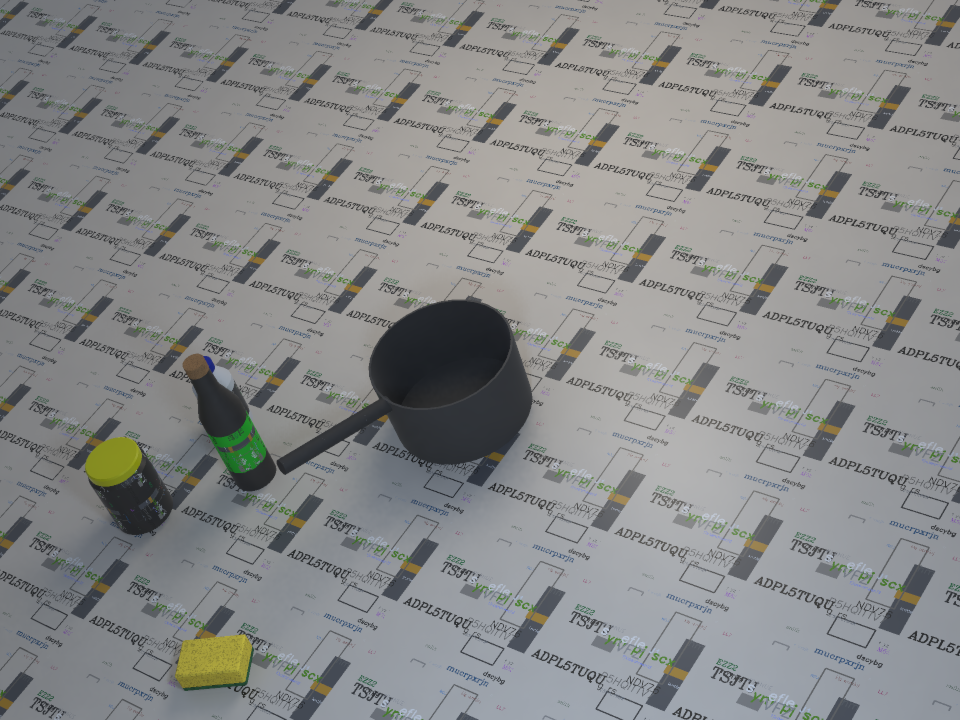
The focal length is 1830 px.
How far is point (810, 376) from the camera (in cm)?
237.5
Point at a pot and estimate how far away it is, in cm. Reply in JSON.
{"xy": [437, 375], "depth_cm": 255.9}
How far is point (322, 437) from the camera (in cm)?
235.1
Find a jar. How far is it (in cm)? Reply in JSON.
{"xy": [128, 486], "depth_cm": 243.7}
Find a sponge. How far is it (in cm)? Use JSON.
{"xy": [214, 662], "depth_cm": 227.4}
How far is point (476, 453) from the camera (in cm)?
242.6
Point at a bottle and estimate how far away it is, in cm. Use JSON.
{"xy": [230, 428], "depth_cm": 242.1}
